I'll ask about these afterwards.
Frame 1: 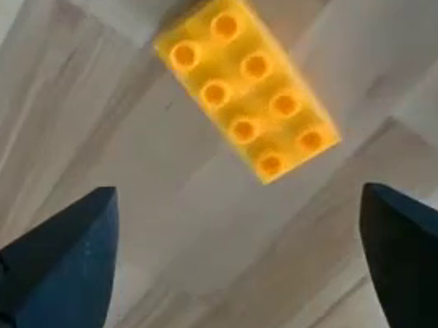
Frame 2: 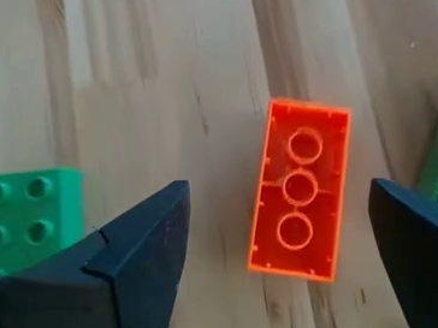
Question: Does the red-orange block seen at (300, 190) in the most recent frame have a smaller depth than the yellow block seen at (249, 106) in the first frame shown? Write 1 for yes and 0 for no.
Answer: 1

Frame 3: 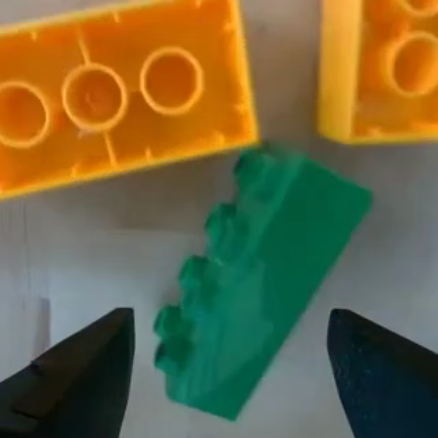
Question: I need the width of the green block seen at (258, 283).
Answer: approx. 0.032 m

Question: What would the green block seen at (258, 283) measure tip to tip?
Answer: approx. 0.066 m

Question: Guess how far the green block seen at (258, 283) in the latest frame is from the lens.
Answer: approx. 0.103 m

